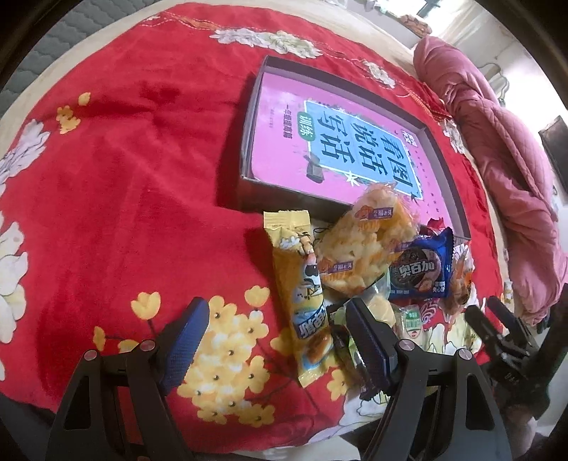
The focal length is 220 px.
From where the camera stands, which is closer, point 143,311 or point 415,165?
point 143,311

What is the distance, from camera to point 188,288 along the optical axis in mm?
125

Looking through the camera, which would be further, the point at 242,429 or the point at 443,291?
the point at 443,291

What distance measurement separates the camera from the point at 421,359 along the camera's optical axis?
0.199 ft

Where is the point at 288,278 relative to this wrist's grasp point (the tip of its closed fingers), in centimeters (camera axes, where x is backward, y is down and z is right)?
(-0.1, -1.3, 0.6)

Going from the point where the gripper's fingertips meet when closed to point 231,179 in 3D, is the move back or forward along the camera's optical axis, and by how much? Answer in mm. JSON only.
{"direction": "forward", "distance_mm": 34}

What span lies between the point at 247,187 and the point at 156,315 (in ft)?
0.329

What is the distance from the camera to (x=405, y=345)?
70mm

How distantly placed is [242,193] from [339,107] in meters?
0.211

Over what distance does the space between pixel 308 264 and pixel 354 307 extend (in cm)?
3.7

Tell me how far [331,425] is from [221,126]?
0.273 m

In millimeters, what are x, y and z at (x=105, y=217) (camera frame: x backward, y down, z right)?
(-115, -17, -120)

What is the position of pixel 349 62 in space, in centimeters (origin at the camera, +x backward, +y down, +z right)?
(-31.3, -36.6, 14.1)

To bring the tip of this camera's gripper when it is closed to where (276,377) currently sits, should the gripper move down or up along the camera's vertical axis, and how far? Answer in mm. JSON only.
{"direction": "down", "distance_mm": 51}

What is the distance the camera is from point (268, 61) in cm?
21.7

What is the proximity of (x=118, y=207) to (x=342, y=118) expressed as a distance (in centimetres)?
26.4

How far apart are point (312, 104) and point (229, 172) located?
0.522ft

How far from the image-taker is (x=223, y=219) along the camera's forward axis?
148 millimetres

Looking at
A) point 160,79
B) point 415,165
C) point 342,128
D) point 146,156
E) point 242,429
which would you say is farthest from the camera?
point 415,165

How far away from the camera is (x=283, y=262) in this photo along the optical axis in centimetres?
13.4

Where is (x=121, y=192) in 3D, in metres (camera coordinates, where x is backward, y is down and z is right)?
(-0.123, -0.036, -0.113)

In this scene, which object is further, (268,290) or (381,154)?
(381,154)

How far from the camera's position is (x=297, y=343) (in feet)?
0.417

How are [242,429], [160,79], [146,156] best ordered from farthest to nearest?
[160,79] > [146,156] > [242,429]

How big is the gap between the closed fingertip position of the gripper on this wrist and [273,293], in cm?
1.5

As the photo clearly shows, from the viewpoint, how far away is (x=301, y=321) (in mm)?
125

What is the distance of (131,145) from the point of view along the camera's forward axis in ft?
0.462
